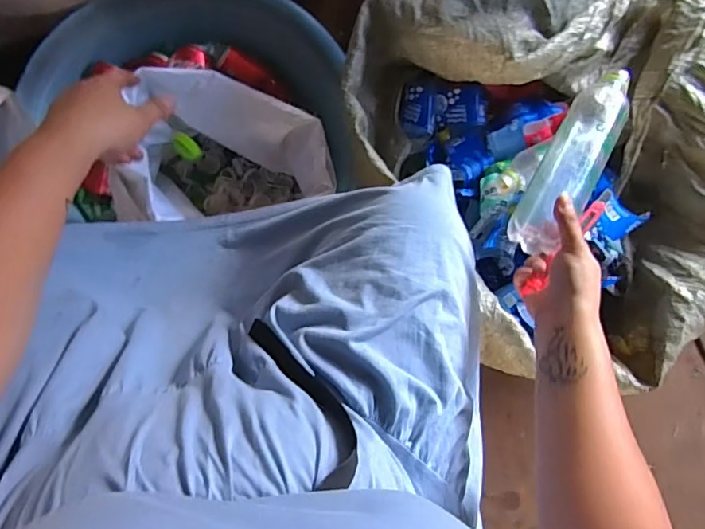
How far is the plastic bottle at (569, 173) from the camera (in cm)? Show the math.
Opposite edges: (624, 70), (528, 254)
Physical size ≈ 21.1 cm
Apparent size = √((624 − 528)² + (254 − 70)²) = 208 px
Focal length ≈ 510 px
Depth = focal length × physical size ÷ apparent size = 510 × 21.1 ÷ 208 = 51.7 cm
